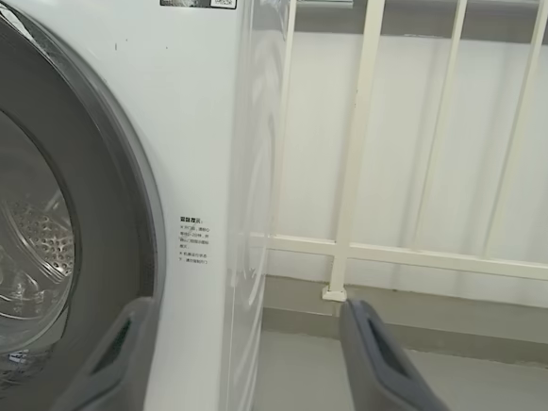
### Camera distance of the spot at pixel (430,60), in inches? A rough figure will do.
47 inches.

### Camera distance of the spot at pixel (219,85), in inches? A rough figure will do.
16 inches.

### Camera distance of the spot at pixel (331,200), in inches? A rough figure will do.
50 inches.

